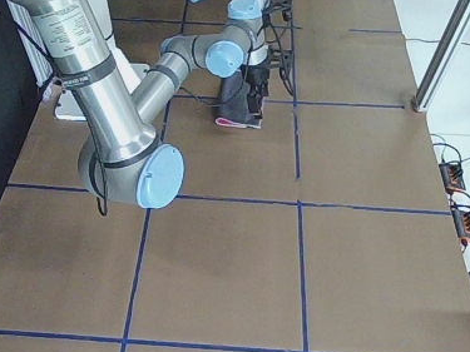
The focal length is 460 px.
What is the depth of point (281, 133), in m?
1.398
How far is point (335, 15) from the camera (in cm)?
176.1
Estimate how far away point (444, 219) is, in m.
1.216
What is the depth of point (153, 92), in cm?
101.6
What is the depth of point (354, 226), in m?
1.206
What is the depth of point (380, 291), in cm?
109.7
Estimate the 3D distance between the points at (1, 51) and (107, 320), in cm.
84.5
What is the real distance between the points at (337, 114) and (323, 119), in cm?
5.2
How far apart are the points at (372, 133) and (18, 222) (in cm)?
104.4
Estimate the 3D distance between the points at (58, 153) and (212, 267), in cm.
58.6
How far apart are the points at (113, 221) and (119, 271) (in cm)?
15.0
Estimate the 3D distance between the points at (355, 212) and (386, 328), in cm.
32.1
